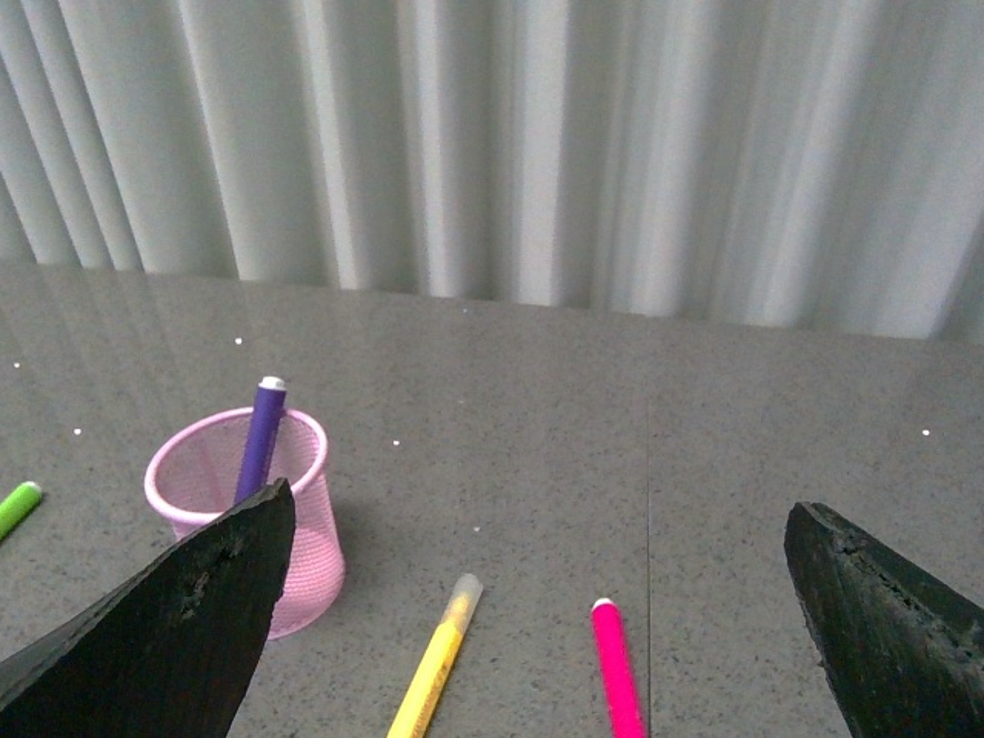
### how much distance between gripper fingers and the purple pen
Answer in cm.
Looks like 24.8 cm.

